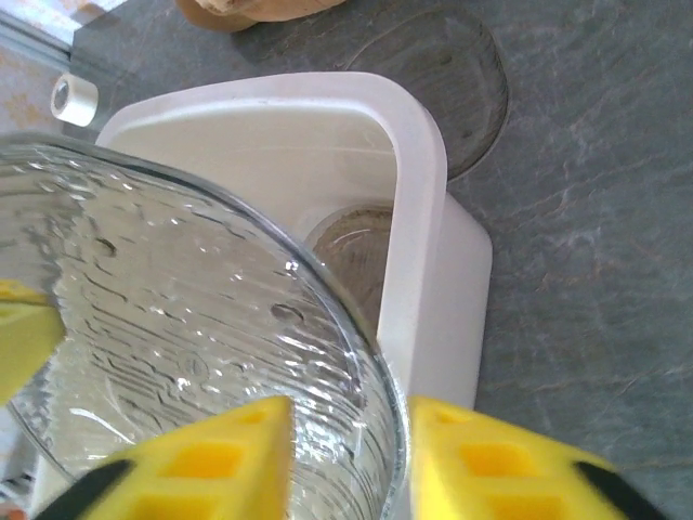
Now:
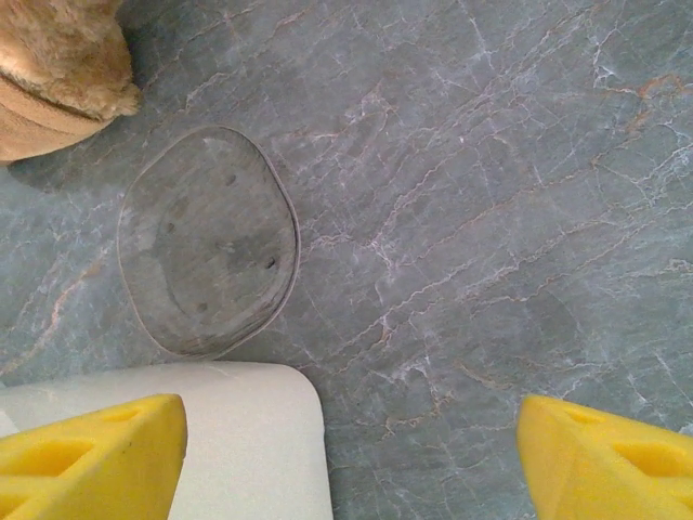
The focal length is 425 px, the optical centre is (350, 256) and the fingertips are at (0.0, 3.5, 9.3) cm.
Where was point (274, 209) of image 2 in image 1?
[481, 89]
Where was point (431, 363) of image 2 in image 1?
[601, 234]
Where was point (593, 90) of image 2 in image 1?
out of view
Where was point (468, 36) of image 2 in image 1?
out of view
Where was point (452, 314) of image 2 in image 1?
[634, 195]
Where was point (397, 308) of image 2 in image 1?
[581, 184]
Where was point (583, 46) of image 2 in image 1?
out of view
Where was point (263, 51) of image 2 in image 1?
out of view
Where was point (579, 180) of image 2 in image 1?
out of view
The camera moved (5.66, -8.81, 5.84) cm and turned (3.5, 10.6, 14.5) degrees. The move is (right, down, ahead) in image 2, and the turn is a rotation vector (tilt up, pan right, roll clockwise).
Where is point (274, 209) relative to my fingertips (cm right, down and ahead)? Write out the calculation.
Match in image 1: (481, 89)
Lens distortion: small
Without the rotation = (481, 89) rotated by (-3.5, -10.6, -14.5) degrees = (358, 106)
Shift in y = 106 - 209 = -103 px
Pixels from centre = 106 - 256 = -150 px
Depth = (focal length · move down - pixels from centre · move ahead) / shift = (425 · (-8.81) - (-150) · 5.84) / (-103) = (-3744.25 - (-876)) / (-103) = -2868.25 / (-103) = 27.8 cm
Right of the camera = (x - centre x) · depth / focal length = (274 - 350) · 27.8 / 425 = -5.0 cm
Down from the camera = (y - centre y) · depth / focal length = (209 - 256) · 27.8 / 425 = -3.1 cm
From the fingertips = (right, down, depth) - fingertips = (-5.0, -3.1, 27.8) - (0.0, 3.5, 9.3) = (-5.0, -6.6, 18.5) cm
Between the fingers? no
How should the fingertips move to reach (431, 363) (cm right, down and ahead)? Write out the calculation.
Match in image 1: (601, 234)
Lens distortion: small
Without the rotation = (601, 234) rotated by (-3.5, -10.6, -14.5) degrees = (495, 213)
Shift in y = 213 - 363 = -150 px
Pixels from centre = 213 - 256 = -43 px
Depth = (focal length · move down - pixels from centre · move ahead) / shift = (425 · (-8.81) - (-43) · 5.84) / (-150) = (-3744.25 - (-251.12)) / (-150) = -3493.13 / (-150) = 23.3 cm
Right of the camera = (x - centre x) · depth / focal length = (431 - 350) · 23.3 / 425 = 4.4 cm
Down from the camera = (y - centre y) · depth / focal length = (363 - 256) · 23.3 / 425 = 5.9 cm
From the fingertips = (right, down, depth) - fingertips = (4.4, 5.9, 23.3) - (0.0, 3.5, 9.3) = (4.4, 2.4, 14.0) cm
Between the fingers? no
